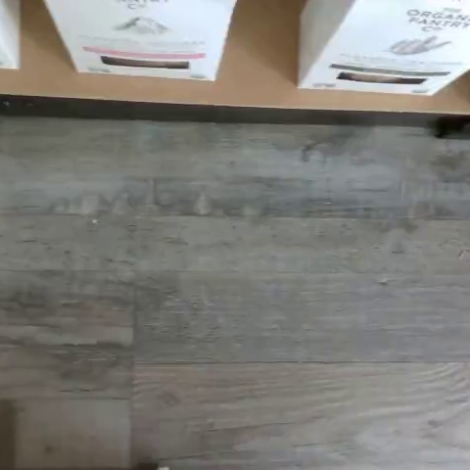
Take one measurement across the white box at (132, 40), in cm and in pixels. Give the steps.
True span ≈ 11.9 cm
Edges: (64, 40), (225, 40)
Span in the image = 225 − 64 = 161 px
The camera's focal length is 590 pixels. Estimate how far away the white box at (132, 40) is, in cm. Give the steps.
Depth = focal length × true span ÷ span in the image = 590 × 11.9 ÷ 161 = 43.6 cm
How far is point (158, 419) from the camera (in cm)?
56.4
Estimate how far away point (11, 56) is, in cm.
49.0
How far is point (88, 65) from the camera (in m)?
0.489
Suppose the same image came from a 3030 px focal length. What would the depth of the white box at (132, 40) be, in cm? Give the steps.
Depth = focal length × true span ÷ span in the image = 3030 × 11.9 ÷ 161 = 224.0 cm
